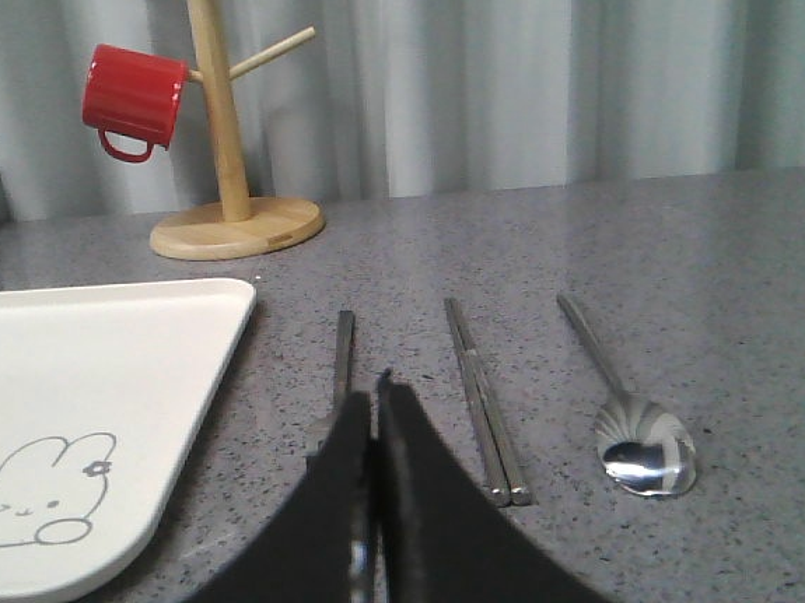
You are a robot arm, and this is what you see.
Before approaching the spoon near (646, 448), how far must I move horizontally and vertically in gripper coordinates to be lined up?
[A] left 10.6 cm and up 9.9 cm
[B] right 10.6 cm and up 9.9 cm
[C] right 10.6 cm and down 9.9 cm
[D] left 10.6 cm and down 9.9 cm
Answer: C
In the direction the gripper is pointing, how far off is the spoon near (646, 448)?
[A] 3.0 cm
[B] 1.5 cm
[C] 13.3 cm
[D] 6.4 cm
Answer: C
